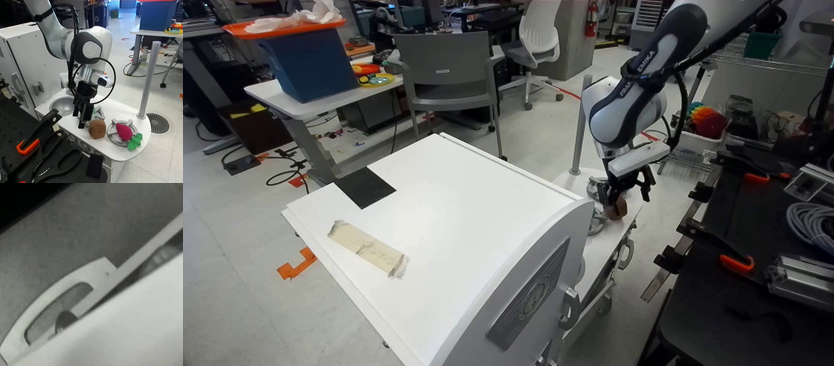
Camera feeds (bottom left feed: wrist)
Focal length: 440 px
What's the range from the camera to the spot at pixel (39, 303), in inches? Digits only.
14.9

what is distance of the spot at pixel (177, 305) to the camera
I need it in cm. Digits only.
25.5

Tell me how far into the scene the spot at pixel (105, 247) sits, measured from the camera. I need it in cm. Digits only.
71.9

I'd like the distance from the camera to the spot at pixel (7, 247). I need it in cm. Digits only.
73.2

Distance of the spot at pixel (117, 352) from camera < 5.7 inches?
no

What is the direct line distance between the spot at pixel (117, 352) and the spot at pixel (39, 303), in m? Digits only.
0.137

